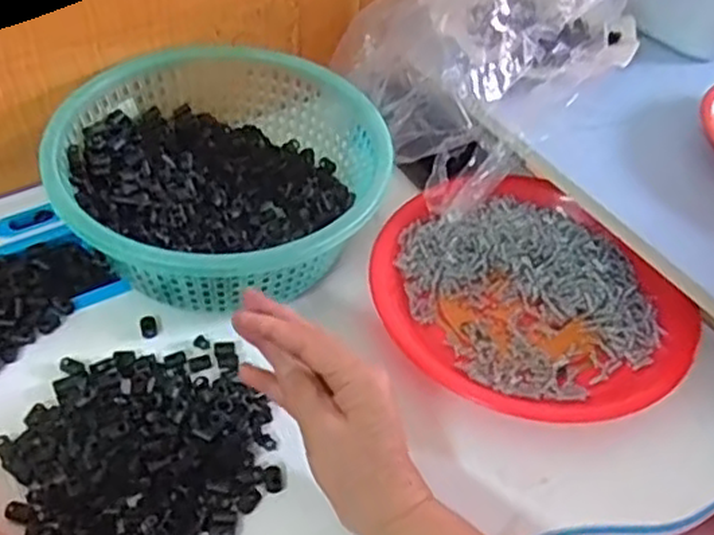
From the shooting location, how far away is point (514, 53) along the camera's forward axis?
0.62m

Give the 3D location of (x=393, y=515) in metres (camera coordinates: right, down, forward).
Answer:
(0.019, 0.130, 0.402)

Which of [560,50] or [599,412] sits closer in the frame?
[599,412]

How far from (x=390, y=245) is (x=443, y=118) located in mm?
114

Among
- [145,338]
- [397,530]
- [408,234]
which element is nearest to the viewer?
[397,530]

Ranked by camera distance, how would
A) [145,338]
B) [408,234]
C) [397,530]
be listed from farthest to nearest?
1. [408,234]
2. [145,338]
3. [397,530]

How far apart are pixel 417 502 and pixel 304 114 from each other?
0.36 meters

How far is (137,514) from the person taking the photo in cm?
43.4

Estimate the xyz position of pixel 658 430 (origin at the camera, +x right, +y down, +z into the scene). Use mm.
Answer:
(194, 105, 498)

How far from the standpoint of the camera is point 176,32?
637 millimetres

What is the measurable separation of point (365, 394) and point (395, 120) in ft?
0.92

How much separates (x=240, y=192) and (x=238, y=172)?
2.3 cm

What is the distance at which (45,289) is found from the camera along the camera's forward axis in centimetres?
54.6

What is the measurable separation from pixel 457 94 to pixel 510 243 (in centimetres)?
13.4

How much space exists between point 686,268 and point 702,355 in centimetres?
6.9

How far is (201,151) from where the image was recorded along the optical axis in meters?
0.63

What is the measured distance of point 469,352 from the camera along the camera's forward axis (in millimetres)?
537

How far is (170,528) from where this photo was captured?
432 mm

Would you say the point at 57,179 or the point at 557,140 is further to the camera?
the point at 557,140

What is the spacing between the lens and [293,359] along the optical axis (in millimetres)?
441

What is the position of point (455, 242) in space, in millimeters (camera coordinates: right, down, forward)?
(75, -19, 589)

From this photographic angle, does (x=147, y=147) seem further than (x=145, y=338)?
Yes

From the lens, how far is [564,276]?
575mm
